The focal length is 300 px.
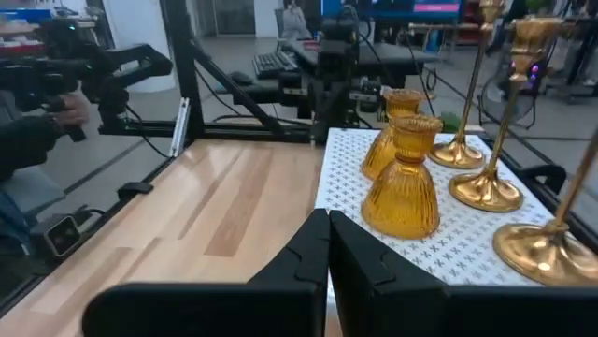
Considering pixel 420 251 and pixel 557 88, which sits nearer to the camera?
pixel 420 251

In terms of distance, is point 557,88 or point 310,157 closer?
point 310,157

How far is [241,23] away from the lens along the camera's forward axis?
4.235 m

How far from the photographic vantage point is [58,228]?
15.69 inches

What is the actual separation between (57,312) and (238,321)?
1.411ft

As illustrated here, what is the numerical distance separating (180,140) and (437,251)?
2.052 feet

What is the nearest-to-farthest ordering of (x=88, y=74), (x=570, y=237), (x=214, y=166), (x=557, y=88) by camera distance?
(x=570, y=237), (x=214, y=166), (x=88, y=74), (x=557, y=88)

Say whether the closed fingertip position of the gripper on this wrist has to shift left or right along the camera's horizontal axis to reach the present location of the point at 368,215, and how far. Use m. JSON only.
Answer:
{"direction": "right", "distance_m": 0.051}

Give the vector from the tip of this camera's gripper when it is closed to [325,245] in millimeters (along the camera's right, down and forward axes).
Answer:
(-4, 0, -33)

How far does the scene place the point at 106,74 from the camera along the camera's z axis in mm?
741

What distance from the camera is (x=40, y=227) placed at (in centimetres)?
39.1

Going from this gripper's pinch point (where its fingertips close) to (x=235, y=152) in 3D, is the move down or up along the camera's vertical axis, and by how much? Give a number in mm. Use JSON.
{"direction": "up", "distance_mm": 61}

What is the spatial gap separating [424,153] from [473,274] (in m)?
0.094

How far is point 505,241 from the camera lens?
0.231m

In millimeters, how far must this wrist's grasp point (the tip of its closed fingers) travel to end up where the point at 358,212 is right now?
178

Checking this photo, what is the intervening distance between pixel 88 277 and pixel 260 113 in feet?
1.599

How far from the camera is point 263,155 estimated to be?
69.4cm

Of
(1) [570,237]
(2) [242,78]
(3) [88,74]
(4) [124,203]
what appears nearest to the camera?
(1) [570,237]

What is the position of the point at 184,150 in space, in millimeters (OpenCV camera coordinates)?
(-272, -48, 723)

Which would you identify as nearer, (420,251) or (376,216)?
(420,251)

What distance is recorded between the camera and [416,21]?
0.957 m

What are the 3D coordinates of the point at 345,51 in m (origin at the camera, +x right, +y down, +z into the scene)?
(0.082, -0.208, 0.529)

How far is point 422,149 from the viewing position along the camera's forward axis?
239mm

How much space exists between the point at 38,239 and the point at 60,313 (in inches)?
4.14

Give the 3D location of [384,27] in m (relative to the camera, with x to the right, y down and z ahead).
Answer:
(0.301, -0.500, 1.058)

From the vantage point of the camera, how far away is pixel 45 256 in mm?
395

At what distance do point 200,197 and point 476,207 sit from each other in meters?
0.434
